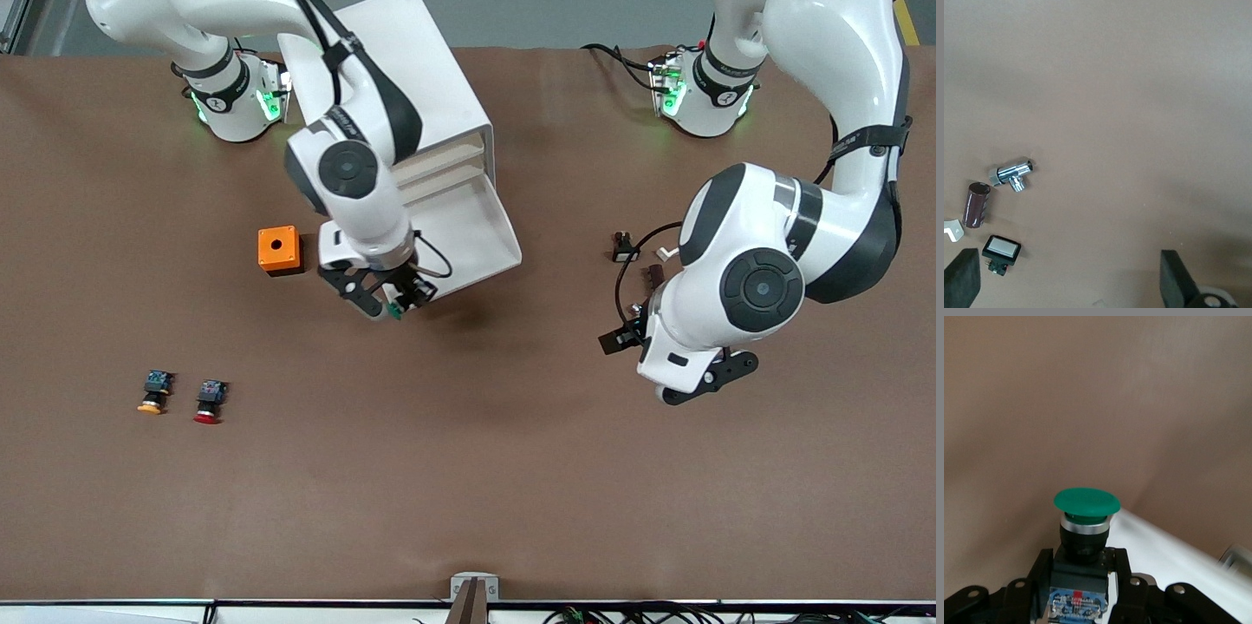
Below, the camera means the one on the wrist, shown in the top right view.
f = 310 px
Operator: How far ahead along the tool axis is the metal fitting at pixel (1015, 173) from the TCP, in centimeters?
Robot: 25.0 cm
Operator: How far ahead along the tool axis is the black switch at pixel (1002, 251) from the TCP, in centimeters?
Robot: 28.0 cm
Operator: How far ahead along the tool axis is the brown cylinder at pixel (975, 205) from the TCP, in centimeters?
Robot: 26.1 cm
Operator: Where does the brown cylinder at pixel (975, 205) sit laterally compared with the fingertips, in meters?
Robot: 0.148 m to the left
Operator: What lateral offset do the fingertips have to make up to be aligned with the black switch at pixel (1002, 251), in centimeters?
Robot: 11.8 cm to the left
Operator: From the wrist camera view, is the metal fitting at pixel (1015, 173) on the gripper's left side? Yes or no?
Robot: yes
